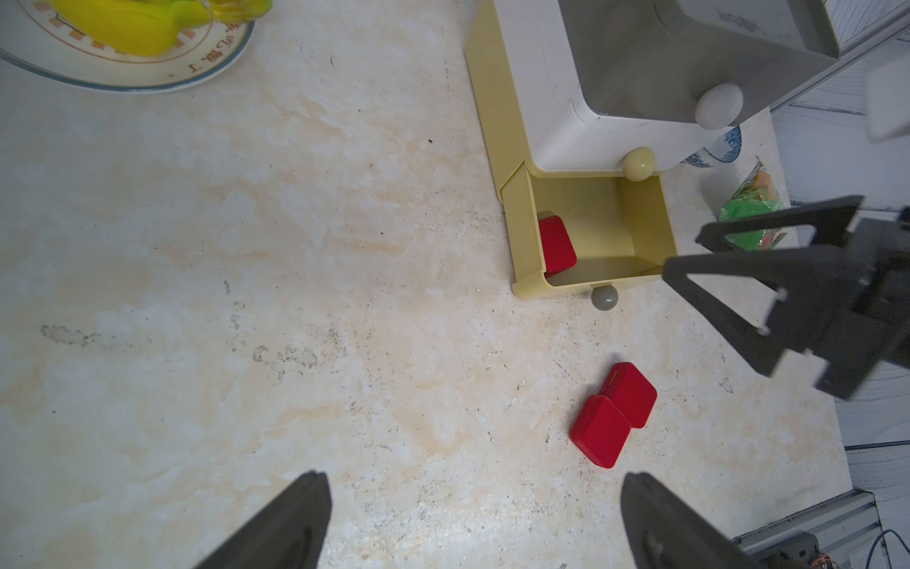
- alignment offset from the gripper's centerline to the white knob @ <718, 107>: right: 0.186 m, up: 0.100 m
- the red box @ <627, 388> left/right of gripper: right
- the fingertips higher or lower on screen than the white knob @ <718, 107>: lower
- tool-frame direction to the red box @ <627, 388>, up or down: down
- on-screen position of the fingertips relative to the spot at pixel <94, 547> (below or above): above
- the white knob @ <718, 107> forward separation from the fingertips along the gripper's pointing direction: 0.204 m
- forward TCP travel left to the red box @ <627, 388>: 0.214 m
